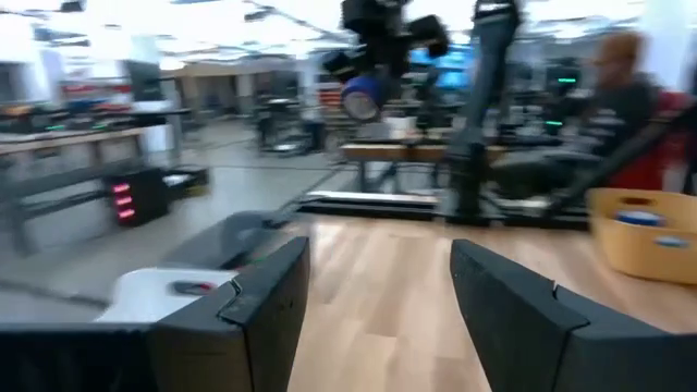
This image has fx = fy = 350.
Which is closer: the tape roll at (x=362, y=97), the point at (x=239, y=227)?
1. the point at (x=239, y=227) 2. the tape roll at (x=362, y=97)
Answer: 2
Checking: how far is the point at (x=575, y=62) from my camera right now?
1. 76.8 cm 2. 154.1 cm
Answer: 2
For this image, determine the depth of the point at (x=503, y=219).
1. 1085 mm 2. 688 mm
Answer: 2
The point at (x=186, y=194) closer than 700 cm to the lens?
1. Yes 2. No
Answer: 1
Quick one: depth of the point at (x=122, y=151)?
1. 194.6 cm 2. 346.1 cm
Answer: 2
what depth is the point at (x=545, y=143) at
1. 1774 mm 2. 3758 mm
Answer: 1
